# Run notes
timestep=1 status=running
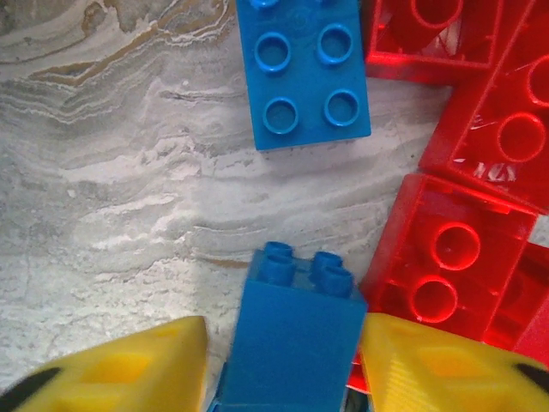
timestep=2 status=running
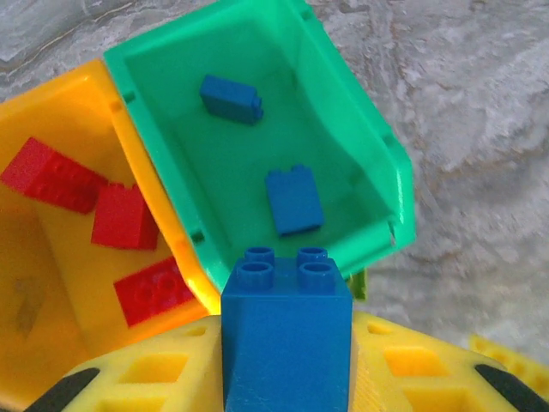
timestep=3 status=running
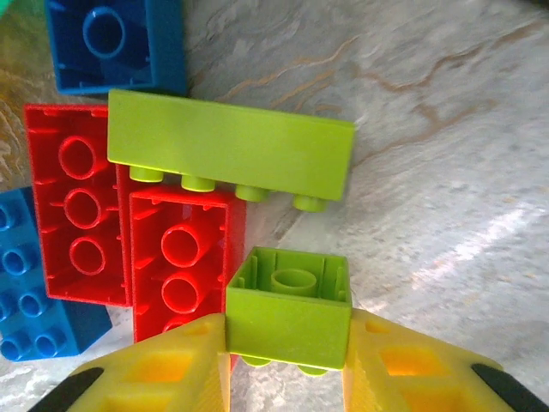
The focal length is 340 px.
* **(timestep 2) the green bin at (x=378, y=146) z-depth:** 18.2 cm
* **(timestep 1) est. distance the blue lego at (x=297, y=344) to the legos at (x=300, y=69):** 6.8 cm
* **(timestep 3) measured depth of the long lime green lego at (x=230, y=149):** 8.4 cm
